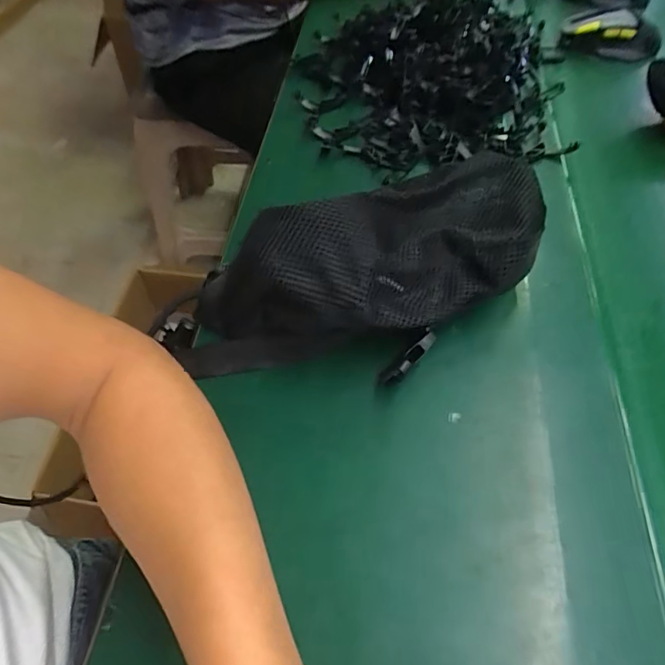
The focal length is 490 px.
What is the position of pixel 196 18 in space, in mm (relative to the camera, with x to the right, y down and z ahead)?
(-224, -517, 797)

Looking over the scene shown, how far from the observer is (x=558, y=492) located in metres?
0.29

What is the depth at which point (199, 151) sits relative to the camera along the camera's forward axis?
144.2 cm

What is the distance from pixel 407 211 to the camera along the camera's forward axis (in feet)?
1.16

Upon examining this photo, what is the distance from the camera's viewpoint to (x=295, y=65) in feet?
1.94

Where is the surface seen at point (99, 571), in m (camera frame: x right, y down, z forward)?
(-0.188, 0.192, 0.391)

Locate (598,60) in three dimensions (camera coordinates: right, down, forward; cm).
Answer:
(31.4, -32.1, 57.3)

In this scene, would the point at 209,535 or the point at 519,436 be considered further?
the point at 519,436

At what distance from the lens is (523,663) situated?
9.53 inches

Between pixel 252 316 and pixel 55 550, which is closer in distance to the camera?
pixel 252 316

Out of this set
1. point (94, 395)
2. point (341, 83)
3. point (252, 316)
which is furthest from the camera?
point (341, 83)

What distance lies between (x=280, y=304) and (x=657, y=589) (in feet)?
0.86

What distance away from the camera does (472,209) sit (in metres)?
0.35

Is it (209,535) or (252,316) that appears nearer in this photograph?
(209,535)

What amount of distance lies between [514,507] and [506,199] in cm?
20.7

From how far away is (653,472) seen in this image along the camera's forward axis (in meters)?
0.30

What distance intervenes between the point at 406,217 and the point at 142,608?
0.30m

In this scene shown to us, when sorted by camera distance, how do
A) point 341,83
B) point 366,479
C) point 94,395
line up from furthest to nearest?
point 341,83, point 366,479, point 94,395

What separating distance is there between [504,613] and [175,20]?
939 mm

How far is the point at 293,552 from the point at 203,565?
7.4cm

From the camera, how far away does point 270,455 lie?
0.31 m

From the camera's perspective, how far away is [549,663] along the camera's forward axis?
0.24 meters
